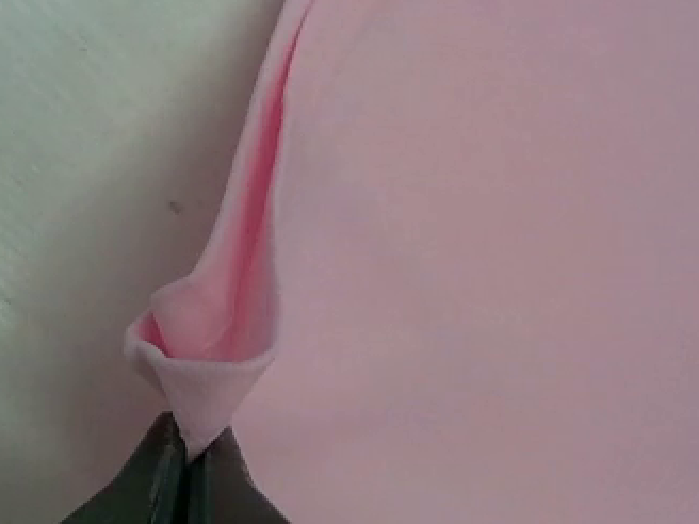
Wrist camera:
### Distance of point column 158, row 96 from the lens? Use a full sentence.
Looking through the camera, point column 158, row 96 is about 20.0 centimeters away.

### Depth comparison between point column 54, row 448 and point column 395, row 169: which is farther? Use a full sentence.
In terms of distance to the camera, between point column 54, row 448 and point column 395, row 169 the larger belongs to point column 395, row 169.

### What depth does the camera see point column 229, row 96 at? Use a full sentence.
The distance from the camera to point column 229, row 96 is 21.1 centimeters.

